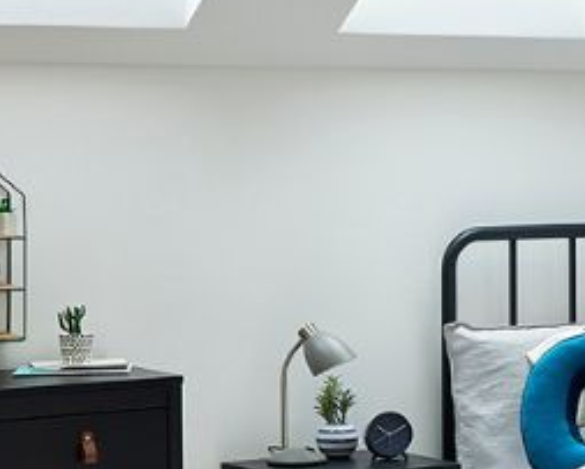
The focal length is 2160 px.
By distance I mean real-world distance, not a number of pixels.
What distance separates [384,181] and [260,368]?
1.79 ft

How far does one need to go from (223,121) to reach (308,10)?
325mm

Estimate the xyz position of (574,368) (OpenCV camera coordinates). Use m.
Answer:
(0.63, 0.30, 4.83)

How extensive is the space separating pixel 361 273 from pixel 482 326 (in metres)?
0.35

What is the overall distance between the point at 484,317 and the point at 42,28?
1.36 metres

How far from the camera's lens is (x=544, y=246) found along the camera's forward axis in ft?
17.5

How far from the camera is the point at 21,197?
4642 millimetres

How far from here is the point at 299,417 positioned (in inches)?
196

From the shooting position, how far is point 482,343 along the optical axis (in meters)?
5.01

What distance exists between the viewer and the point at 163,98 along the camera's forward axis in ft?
15.8

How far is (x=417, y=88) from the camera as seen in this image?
513cm

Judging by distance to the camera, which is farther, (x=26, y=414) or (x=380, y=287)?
(x=380, y=287)

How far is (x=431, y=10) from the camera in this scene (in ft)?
16.4

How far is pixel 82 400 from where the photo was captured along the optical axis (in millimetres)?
4335

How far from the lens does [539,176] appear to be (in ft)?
17.4

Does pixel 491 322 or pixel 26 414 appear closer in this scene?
pixel 26 414

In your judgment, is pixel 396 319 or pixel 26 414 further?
pixel 396 319

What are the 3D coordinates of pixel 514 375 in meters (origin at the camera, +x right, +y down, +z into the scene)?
(0.51, 0.33, 4.97)

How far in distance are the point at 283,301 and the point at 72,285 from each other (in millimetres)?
518

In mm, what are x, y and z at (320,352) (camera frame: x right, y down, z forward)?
(60, 255, 4678)

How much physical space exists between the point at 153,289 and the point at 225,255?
19 centimetres
